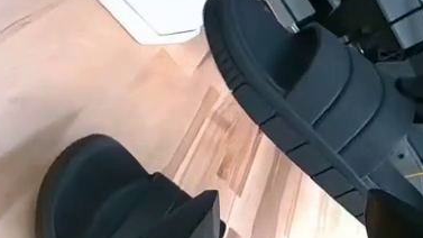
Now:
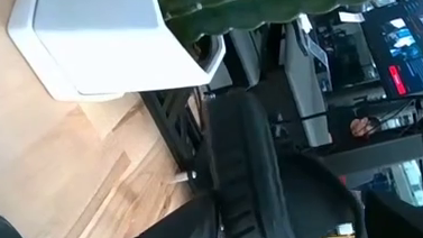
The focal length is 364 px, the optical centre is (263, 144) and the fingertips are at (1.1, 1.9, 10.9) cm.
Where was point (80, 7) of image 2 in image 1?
out of view
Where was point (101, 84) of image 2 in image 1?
[175, 21]
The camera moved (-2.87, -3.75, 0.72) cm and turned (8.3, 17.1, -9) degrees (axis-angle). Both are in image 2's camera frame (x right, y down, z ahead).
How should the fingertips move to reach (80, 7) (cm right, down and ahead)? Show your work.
In image 1: out of view, so can't triangulate
Depth ≈ 28.1 cm
Right of the camera ≈ -14.3 cm
Down from the camera ≈ -10.7 cm
Offset = (right, down, depth) - fingertips = (-14.3, -10.7, 28.1) - (1.1, 1.9, 10.9) = (-15.4, -12.6, 17.2) cm
Would the fingertips close on that exact spot? no
